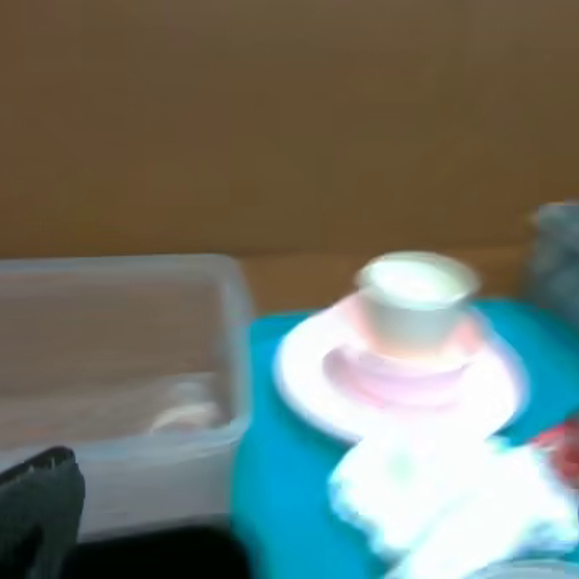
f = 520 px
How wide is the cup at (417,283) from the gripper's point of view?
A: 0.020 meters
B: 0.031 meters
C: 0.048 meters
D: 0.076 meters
D
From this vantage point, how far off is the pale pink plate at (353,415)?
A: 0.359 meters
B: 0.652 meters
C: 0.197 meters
A
